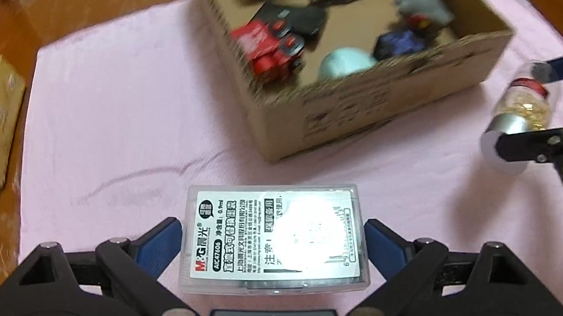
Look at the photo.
So how long's the white printed label (centimeters)? Return JSON.
Answer:
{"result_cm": 7.5}
